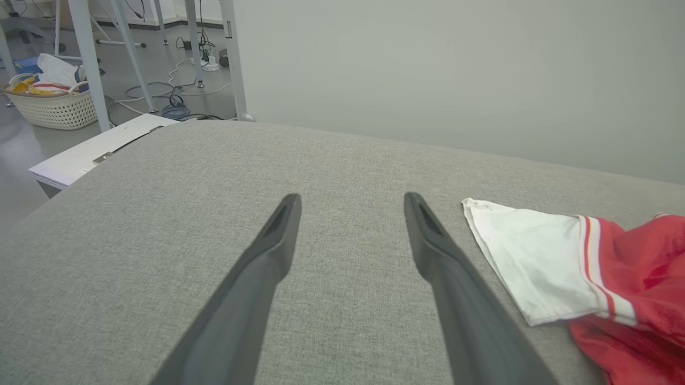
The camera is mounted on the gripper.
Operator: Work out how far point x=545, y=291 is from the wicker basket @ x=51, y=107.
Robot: roughly 56.3 in
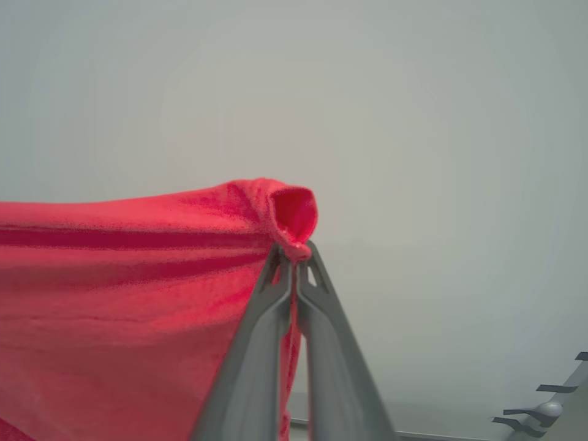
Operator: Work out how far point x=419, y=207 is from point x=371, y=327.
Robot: roughly 8.5 in
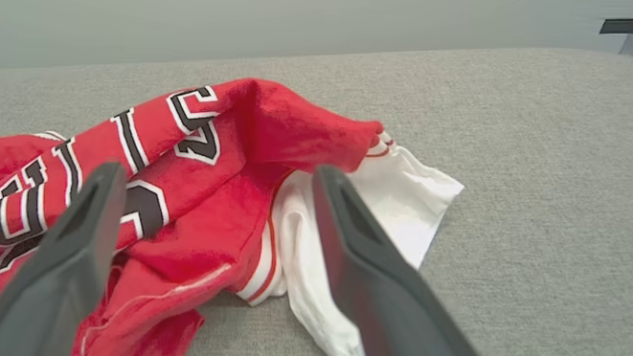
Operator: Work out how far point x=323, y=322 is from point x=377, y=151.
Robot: roughly 3.5 in
